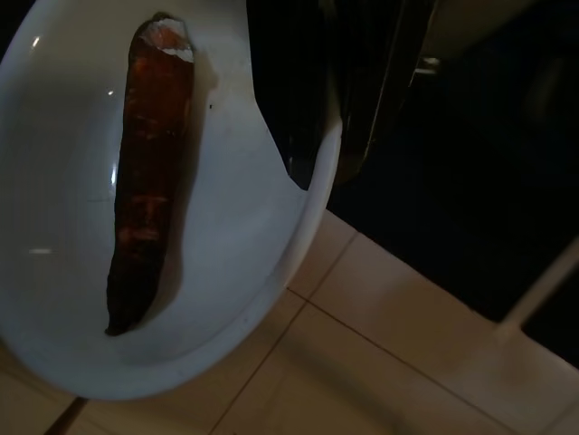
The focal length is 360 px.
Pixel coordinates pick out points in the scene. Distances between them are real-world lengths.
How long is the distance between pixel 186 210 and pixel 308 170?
2.87 inches

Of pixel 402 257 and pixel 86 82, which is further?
pixel 402 257

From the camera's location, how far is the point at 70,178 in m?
0.148

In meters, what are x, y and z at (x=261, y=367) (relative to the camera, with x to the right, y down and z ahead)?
(-0.067, 0.323, 0.829)

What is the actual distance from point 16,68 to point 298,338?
2.427 ft

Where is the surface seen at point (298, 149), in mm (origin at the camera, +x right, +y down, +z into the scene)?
(2, -16, 74)

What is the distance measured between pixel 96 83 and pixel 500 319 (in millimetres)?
795

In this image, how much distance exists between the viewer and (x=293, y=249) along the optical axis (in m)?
0.075

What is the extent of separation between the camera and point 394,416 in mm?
821

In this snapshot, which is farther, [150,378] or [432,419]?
[432,419]

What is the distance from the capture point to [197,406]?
863 millimetres

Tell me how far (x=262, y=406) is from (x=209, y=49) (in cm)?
87.1

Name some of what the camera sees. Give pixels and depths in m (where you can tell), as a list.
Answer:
- white plate [226,273]: 0.116 m
- long dark orange carrot [145,191]

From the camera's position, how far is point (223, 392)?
854 millimetres

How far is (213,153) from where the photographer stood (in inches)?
5.11

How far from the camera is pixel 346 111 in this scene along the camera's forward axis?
6.7cm

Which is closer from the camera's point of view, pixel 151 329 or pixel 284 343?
pixel 151 329

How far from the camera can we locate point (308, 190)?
0.245ft
